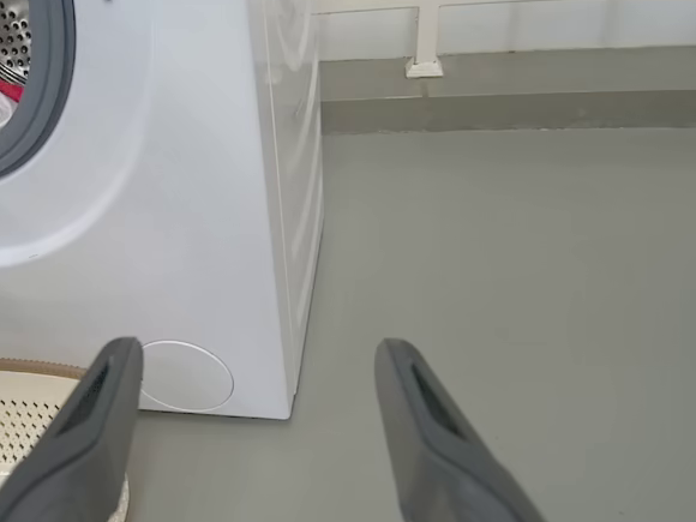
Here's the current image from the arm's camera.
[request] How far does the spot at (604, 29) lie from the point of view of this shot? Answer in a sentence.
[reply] The camera is 1.298 meters from the spot at (604, 29).
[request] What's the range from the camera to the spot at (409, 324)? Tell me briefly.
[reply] Somewhere near 0.746 meters.
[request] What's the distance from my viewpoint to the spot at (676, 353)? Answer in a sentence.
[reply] That's 0.703 meters.
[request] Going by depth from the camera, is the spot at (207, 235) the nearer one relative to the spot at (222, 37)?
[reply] no
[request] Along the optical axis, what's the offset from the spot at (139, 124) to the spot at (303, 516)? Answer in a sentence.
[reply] The spot at (303, 516) is 0.128 meters farther back.
